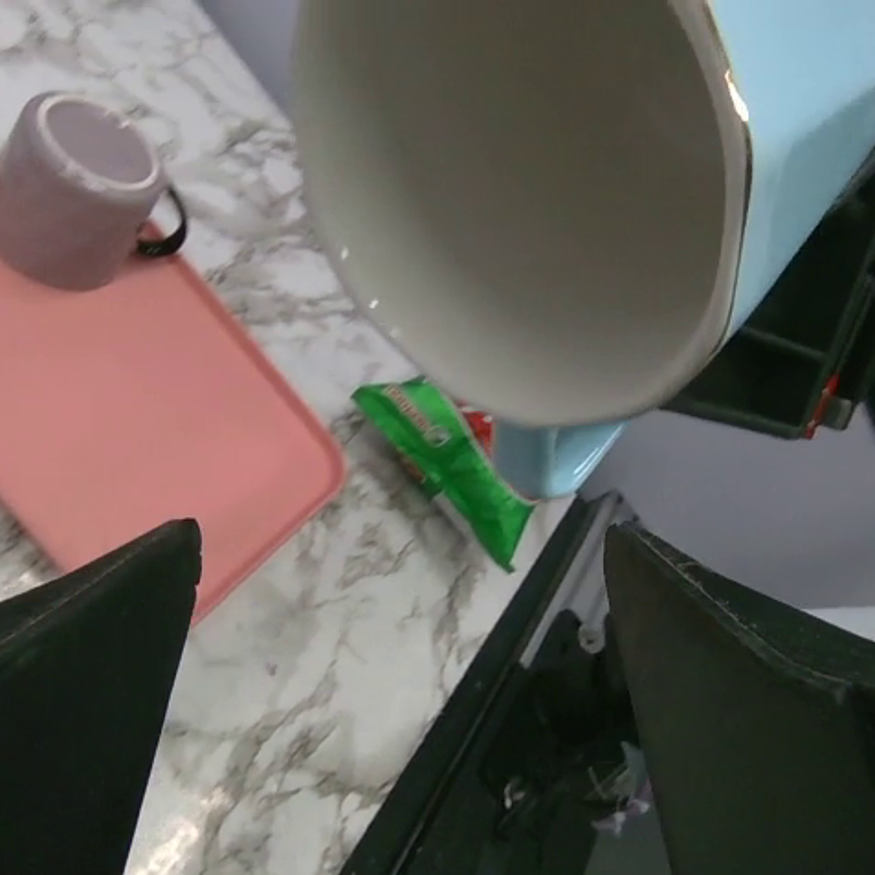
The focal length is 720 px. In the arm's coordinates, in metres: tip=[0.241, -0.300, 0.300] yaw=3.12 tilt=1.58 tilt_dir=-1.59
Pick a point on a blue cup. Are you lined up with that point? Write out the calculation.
Blue cup: at (562, 193)
Spot straight below the gripper: (399, 539)
Offset right in the picture ≈ -0.010 m, ignoring height (the point only appears right of the landing spot because of the viewpoint)
Offset up in the picture ≈ 0.043 m
Picture right, in the arm's axes = (cos(yaw), sin(yaw)) = (cos(3.12), sin(3.12)) = (-1.000, 0.022)
Picture up, in the arm's axes = (-sin(yaw), cos(yaw)) = (-0.022, -1.000)
Move = offset right · picture right + offset up · picture up = -0.010 · (-1.000, 0.022) + 0.043 · (-0.022, -1.000) = (0.009, -0.043) m
Target = tip + move = (0.241, -0.300) + (0.009, -0.043) = (0.250, -0.343) m
Length of the move = √(0.009² + (-0.043)²) = 0.044 m
Lined up (within 0.02 m)? 0.044 ≥ 0.02, so no
